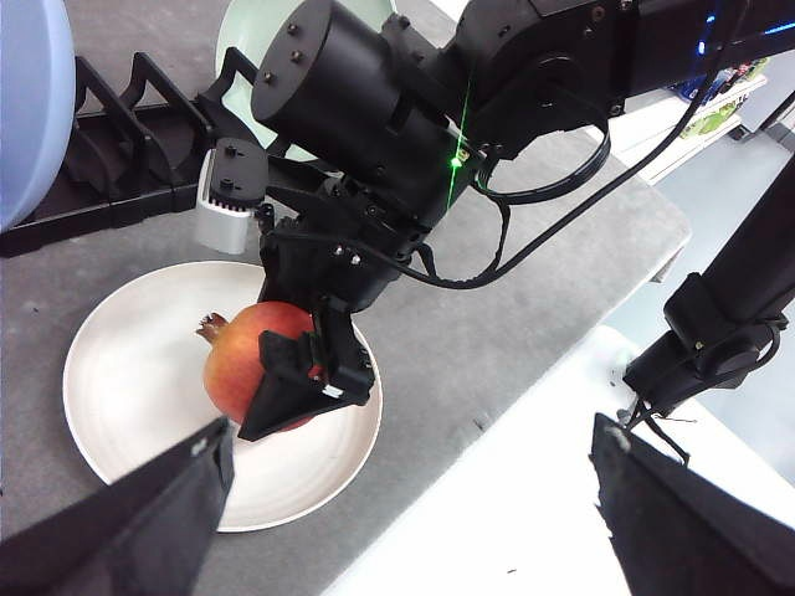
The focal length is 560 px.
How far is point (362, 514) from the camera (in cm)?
37.9
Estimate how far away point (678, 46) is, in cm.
23.1
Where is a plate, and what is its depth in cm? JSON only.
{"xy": [126, 374], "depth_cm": 36.6}
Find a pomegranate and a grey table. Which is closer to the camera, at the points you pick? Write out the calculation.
Pomegranate: at (242, 360), depth ≈ 29.3 cm
Grey table: at (497, 337), depth ≈ 54.4 cm
Comparison: 29.3 < 54.4
Answer: pomegranate
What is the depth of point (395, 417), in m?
0.438
